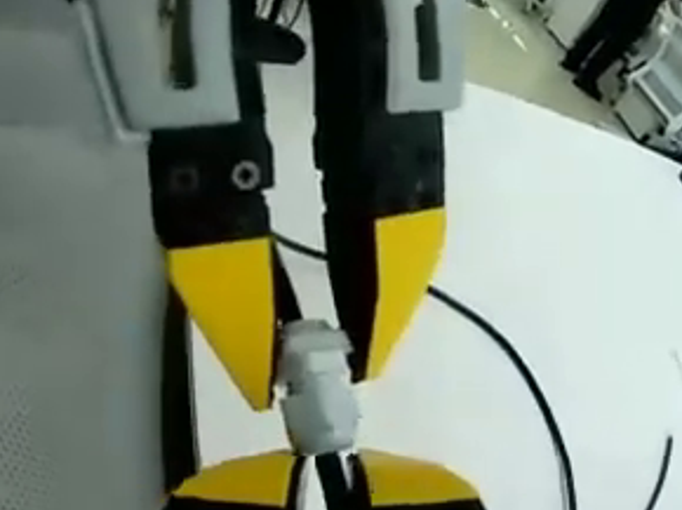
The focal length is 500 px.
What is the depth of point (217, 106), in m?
0.086
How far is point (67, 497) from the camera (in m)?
0.213
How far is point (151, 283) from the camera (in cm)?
31.7
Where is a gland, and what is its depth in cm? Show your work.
Position in the image: (316, 379)
Opposite edges: (281, 391), (351, 382)
Apparent size = √((351 − 281)² + (391 − 382)²) = 71 px
Real size ≈ 1.6 cm
Distance = focal length × real size / apparent size = 500 × 1.6 / 71 = 11.3 cm
